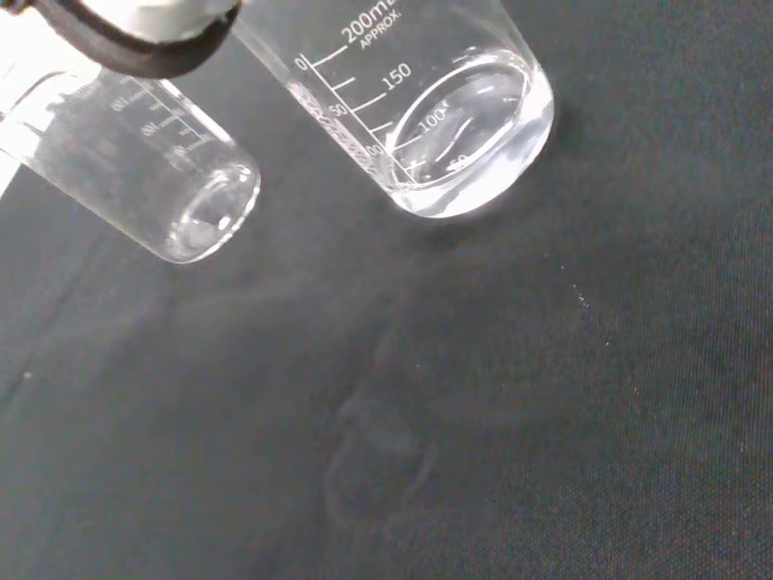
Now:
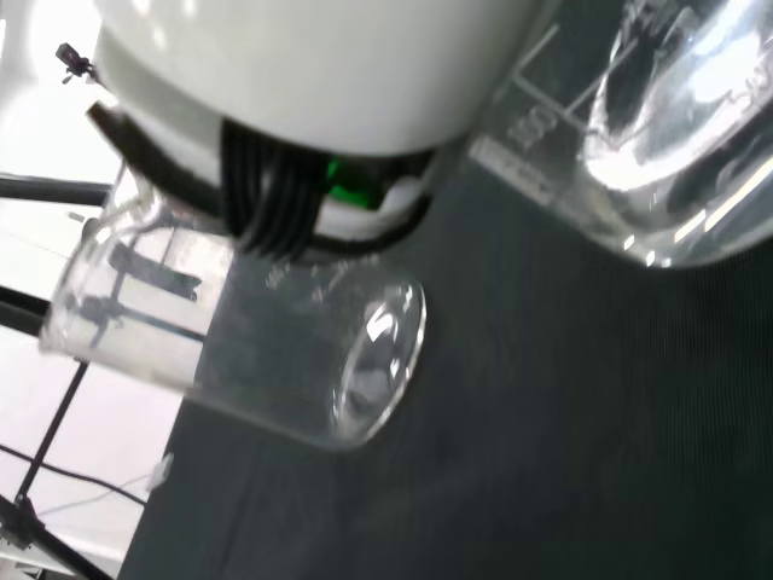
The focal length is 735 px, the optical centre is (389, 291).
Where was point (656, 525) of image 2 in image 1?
[345, 335]
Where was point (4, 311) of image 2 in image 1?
out of view
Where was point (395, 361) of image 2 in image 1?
[226, 218]
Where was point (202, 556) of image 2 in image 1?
[28, 316]
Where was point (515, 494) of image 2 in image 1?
[283, 312]
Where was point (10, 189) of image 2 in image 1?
out of view
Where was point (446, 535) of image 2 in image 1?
[237, 327]
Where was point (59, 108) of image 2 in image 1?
out of view
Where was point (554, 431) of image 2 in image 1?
[314, 285]
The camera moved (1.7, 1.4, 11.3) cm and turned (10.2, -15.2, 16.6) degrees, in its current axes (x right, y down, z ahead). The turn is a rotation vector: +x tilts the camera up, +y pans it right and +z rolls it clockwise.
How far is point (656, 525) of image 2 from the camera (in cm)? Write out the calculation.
In image 1: (345, 335)
Lens distortion: small
Without the rotation = (345, 335) rotated by (-10.2, 15.2, -16.6) degrees = (577, 453)
Disparity in x = 577 - 656 = -79 px
Pixels from centre = 577 - 389 = 188 px
Depth = (focal length * move right - pixels from centre * move ahead) / disparity = (735 * 1.7 - 188 * 11.3) / (-79) = (1249.5 - 2124.4) / (-79) = -874.9 / (-79) = 11.1 cm
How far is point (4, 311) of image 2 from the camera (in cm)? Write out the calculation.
In image 1: out of view, so can't triangulate
Depth by eye: about 70.6 cm
